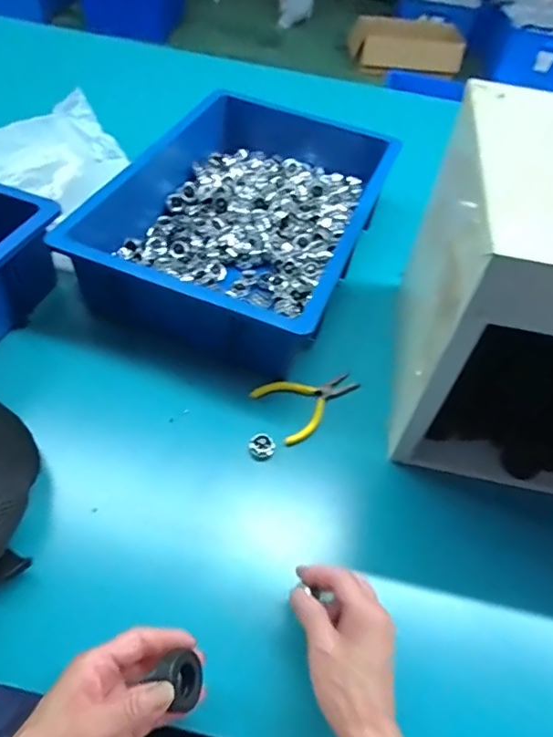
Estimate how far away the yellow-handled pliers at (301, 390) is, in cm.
59.2
